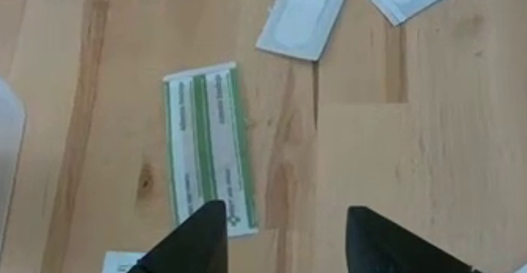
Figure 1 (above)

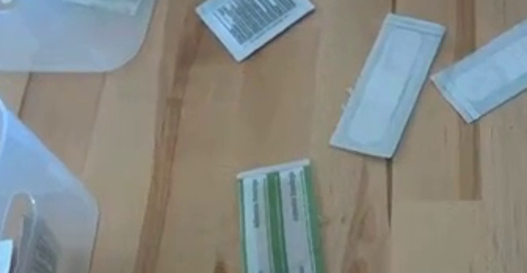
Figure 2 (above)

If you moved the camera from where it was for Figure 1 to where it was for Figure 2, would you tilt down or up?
up
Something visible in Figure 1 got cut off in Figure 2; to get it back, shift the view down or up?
down
